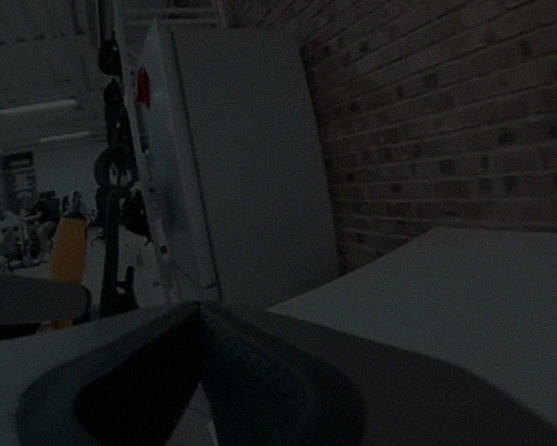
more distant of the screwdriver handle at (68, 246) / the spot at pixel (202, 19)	the spot at pixel (202, 19)
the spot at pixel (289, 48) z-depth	37.9 in
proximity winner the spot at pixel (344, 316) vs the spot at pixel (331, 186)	the spot at pixel (344, 316)
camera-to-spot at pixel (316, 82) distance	42.0 in
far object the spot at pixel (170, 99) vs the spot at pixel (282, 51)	the spot at pixel (282, 51)
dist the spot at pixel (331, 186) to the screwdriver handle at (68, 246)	42.8 in
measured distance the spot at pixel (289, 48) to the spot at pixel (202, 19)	27.9 in
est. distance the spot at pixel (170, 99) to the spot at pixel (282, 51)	18.9 in
